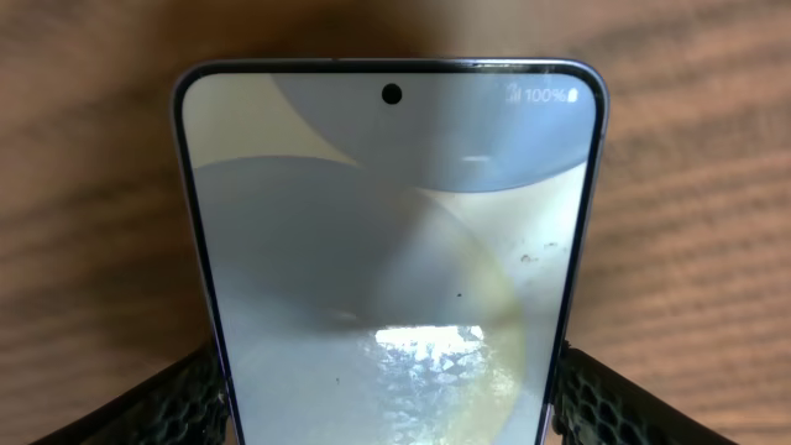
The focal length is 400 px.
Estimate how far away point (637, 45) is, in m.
0.074
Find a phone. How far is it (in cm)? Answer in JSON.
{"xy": [391, 174], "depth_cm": 7.0}
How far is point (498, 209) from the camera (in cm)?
7.4
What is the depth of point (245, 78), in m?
0.063
